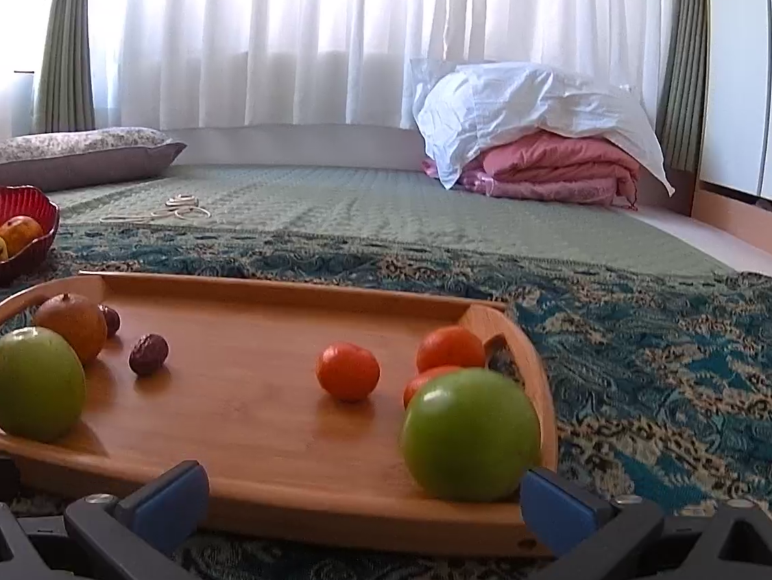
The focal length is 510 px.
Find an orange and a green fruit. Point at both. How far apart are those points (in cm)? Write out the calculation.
Orange: pixel (347, 368), depth: about 27.5 cm
Green fruit: pixel (469, 440), depth: about 18.8 cm
Difference across the image: about 5.4 cm
Depth difference = 27.5 - 18.8 = 8.7 cm
Total distance = sqrt(difference across the image^2 + depth difference^2) = sqrt(5.4^2 + 8.7^2) = 10.2 cm
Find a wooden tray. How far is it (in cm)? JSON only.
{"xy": [297, 465], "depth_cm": 23.3}
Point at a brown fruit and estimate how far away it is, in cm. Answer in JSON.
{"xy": [73, 316], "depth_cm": 27.4}
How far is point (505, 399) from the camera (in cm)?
19.3
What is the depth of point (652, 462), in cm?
24.4
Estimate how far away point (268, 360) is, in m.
0.324
